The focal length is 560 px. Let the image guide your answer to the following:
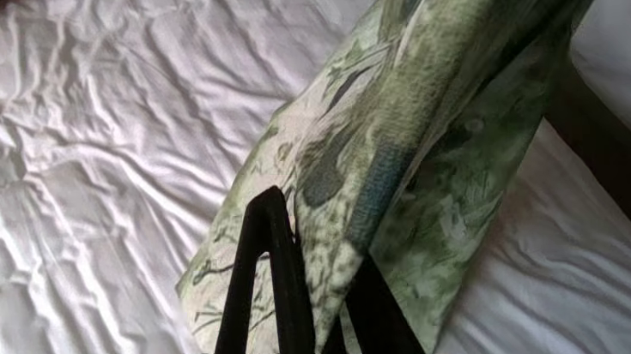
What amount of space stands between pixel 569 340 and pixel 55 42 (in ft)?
2.601

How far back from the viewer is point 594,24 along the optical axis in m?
1.287

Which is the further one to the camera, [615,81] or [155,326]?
[615,81]

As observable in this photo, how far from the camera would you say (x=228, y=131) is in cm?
75.3

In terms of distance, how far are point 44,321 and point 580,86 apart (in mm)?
1307

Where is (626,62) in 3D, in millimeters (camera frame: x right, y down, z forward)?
(641, -236, 1270)

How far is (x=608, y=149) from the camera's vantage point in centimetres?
142.6

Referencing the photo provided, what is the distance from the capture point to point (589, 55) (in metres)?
1.333

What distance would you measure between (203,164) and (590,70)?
1.012 m

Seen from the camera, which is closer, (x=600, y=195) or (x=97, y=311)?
(x=97, y=311)

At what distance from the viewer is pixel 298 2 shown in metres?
0.891

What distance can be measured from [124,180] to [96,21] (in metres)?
0.282

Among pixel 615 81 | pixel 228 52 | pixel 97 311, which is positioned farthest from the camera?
pixel 615 81

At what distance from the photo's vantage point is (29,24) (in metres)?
0.791

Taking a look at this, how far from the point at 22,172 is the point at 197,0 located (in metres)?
0.381

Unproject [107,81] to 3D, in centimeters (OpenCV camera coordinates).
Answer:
(-29.6, -13.7, 76.3)

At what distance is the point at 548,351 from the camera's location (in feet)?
2.193

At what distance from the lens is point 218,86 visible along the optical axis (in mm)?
788

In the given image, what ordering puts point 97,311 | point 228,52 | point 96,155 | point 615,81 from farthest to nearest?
point 615,81
point 228,52
point 96,155
point 97,311

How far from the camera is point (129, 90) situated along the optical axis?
0.760 m

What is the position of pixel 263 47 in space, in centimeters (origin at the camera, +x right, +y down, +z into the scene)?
(-8.1, -19.2, 83.6)

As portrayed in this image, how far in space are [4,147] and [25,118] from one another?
51 millimetres

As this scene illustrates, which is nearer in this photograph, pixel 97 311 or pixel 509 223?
pixel 97 311
